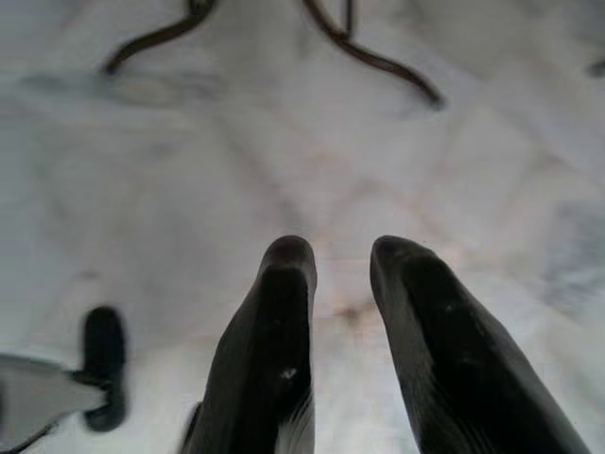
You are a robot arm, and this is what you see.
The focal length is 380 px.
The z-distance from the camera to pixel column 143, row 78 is 76.8 centimetres.
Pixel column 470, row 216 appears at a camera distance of 72.9 centimetres.
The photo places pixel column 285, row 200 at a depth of 71.3 centimetres.
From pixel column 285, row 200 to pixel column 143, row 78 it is 38.9 centimetres.
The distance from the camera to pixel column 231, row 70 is 76.9 centimetres.
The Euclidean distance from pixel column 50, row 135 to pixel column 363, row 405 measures 77.8 centimetres.
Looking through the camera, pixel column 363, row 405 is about 61.7 centimetres away.
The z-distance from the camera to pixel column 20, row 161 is 75.2 centimetres.
